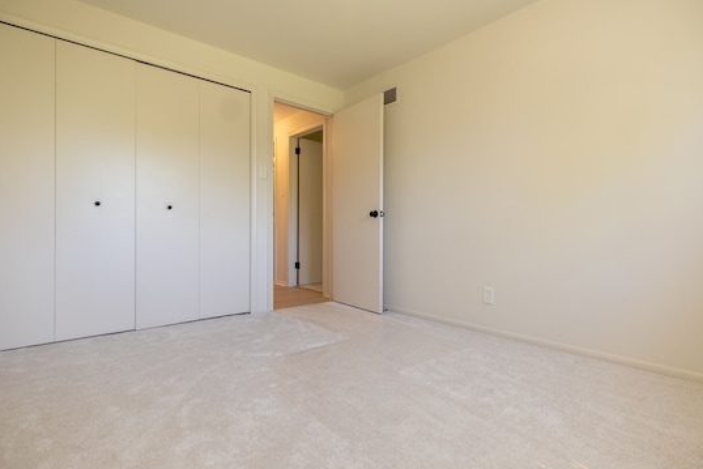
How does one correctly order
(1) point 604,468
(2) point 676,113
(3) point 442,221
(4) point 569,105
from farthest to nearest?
(3) point 442,221 → (4) point 569,105 → (2) point 676,113 → (1) point 604,468

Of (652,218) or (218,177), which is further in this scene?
(218,177)

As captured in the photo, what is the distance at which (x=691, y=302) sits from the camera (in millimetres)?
1860

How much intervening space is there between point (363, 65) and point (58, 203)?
2.70 m

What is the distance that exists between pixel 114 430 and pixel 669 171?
9.53ft

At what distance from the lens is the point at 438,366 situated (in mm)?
2044

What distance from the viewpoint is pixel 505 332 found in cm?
260

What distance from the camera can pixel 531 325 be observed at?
2.47m

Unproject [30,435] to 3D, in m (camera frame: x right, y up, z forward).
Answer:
(-1.19, -0.75, 1.30)

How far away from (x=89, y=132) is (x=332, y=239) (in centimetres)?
237

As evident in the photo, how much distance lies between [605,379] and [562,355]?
350mm

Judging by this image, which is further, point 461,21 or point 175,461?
point 461,21

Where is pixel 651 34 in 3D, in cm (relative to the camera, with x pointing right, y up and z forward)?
(166, 111, 196)

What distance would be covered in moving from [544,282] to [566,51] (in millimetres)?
1515

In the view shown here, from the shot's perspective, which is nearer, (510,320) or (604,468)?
(604,468)

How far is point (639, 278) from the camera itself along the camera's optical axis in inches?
79.3

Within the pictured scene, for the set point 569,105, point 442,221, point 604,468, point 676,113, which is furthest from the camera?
point 442,221

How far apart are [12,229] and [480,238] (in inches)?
125

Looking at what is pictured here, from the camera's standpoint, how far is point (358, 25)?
2686mm

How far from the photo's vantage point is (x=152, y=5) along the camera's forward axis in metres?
2.45

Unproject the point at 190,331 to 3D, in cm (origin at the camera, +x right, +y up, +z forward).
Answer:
(-124, -74, 270)

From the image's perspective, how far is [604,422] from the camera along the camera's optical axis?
144cm

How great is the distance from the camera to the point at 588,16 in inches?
85.7
